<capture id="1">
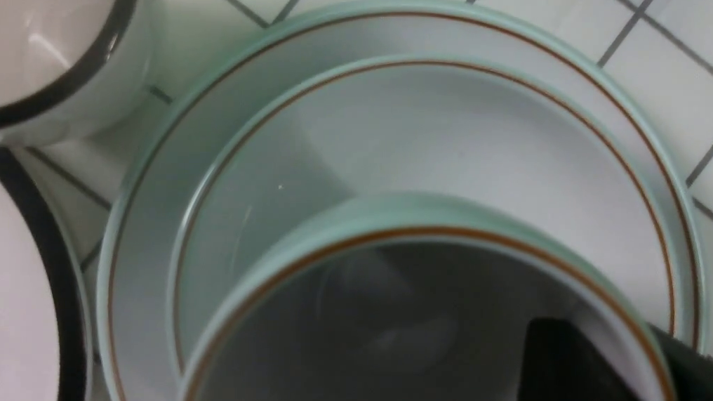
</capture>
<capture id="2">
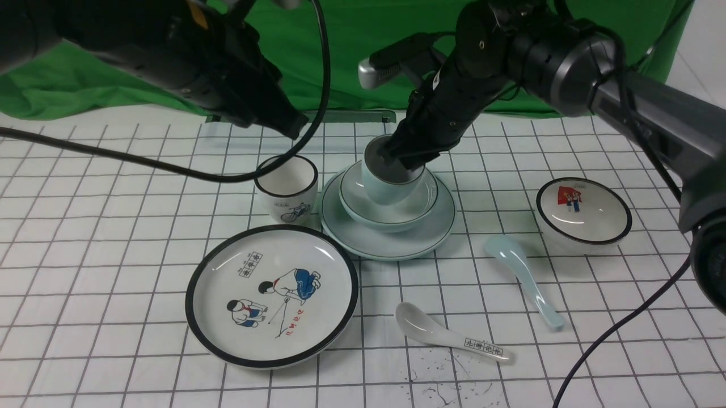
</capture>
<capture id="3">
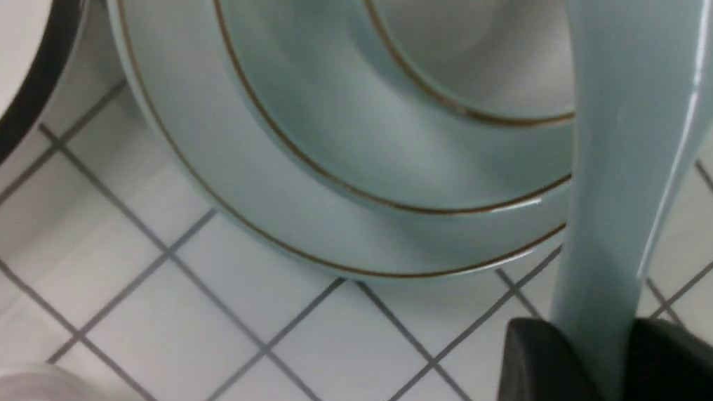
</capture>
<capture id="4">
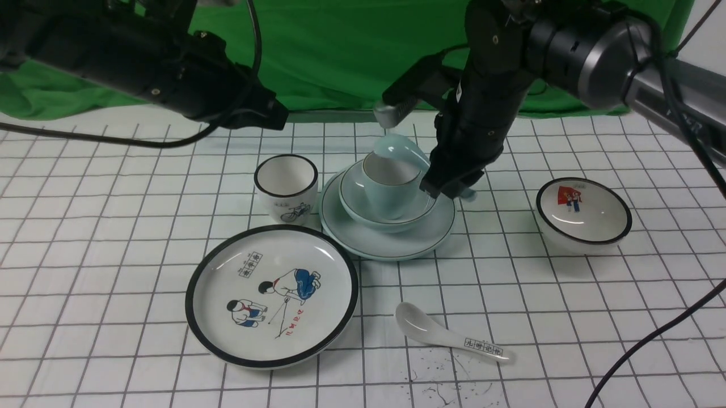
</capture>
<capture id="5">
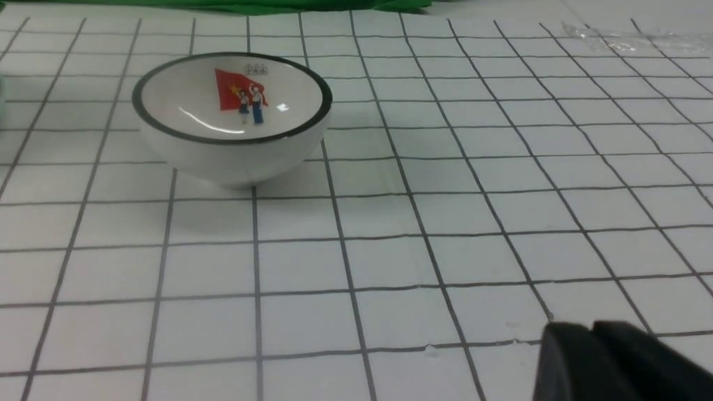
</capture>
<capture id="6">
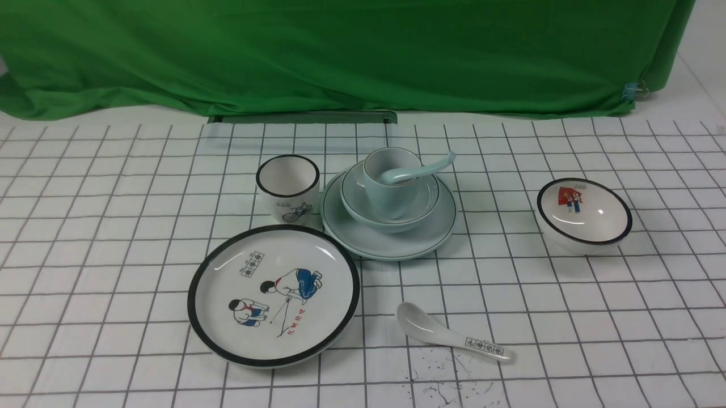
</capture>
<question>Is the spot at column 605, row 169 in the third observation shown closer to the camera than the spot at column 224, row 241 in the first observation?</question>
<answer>Yes</answer>
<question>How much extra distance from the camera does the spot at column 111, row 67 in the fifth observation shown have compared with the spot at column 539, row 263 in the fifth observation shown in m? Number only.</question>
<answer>0.151</answer>
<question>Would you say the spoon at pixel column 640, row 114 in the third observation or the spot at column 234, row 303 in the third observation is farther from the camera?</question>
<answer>spot at column 234, row 303 in the third observation</answer>
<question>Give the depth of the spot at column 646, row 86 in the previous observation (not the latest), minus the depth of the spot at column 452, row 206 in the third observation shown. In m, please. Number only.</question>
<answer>0.389</answer>
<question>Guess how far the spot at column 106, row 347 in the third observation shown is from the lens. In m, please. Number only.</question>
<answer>0.212</answer>
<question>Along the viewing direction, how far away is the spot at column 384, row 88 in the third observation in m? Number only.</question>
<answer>0.194</answer>
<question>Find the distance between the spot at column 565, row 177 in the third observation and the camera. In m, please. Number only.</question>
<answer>0.170</answer>
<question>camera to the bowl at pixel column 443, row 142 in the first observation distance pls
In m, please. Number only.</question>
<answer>0.180</answer>
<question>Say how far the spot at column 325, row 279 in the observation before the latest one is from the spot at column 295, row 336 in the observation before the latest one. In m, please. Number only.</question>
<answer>0.041</answer>
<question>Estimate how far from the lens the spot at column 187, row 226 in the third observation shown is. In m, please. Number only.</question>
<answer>0.209</answer>
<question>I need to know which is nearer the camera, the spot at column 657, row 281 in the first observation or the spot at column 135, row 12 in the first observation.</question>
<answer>spot at column 135, row 12 in the first observation</answer>
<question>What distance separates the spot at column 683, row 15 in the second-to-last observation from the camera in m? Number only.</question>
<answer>0.723</answer>
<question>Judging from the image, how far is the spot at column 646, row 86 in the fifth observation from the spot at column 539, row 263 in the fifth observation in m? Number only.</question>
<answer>0.287</answer>
